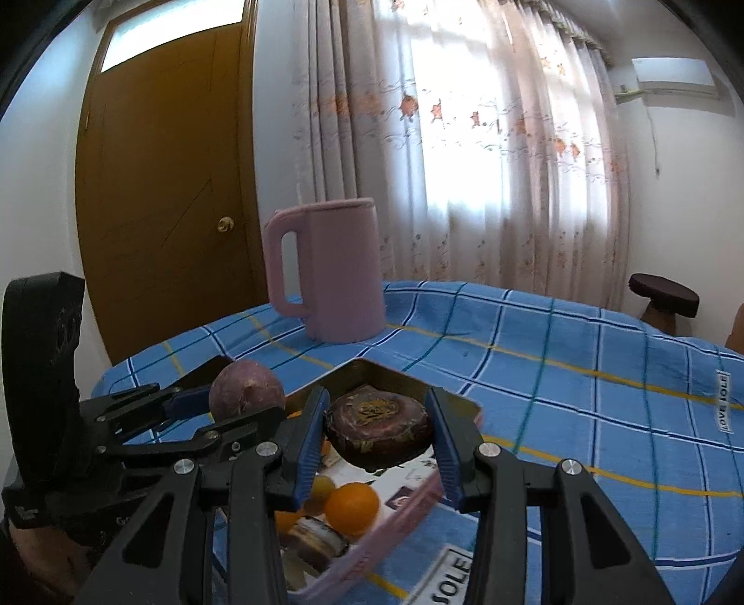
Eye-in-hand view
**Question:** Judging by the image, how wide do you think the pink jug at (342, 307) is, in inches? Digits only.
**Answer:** 6.7

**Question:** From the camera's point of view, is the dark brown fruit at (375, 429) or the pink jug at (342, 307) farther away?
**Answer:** pink jug

